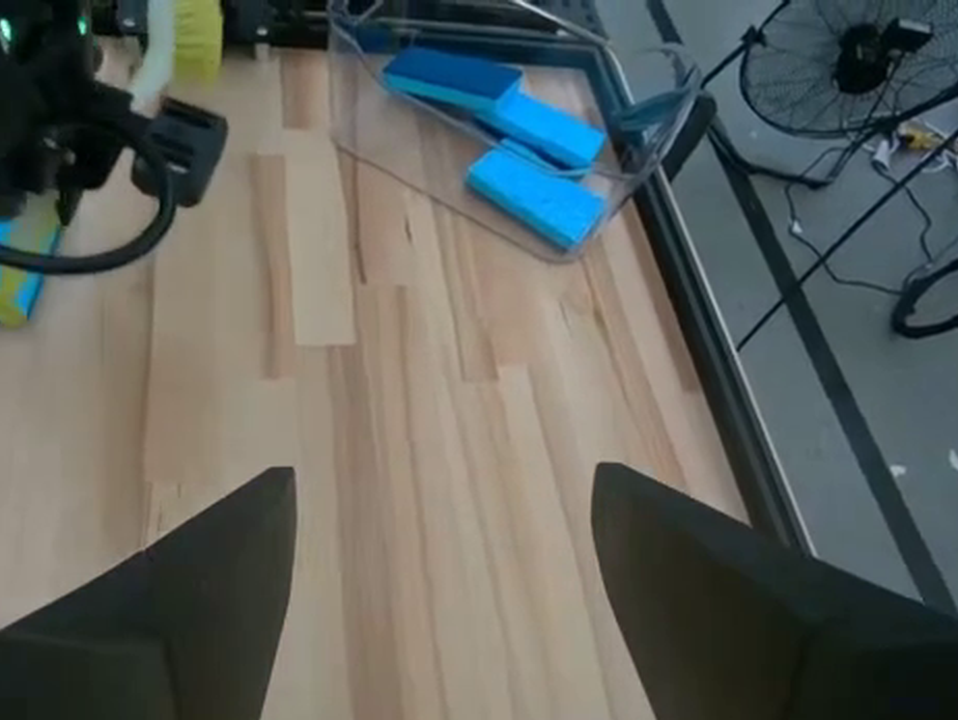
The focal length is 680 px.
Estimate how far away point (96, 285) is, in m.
0.450
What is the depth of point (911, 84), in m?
1.714
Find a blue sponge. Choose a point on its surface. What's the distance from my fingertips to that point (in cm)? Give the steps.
Where the fingertips would meet: at (450, 492), depth ≈ 10.9 cm
Blue sponge: at (550, 204), depth ≈ 52.8 cm
Ahead = object depth - fingertip depth = 52.8 - 10.9 = 41.9 cm
Right of the fingertips ≈ 11.9 cm
Down from the fingertips ≈ -15.4 cm
Total distance = sqrt(ahead^2 + right^2 + down^2) = sqrt(41.9^2 + 11.9^2 + (-15.4)^2) = 46.2 cm
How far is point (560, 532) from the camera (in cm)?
41.9
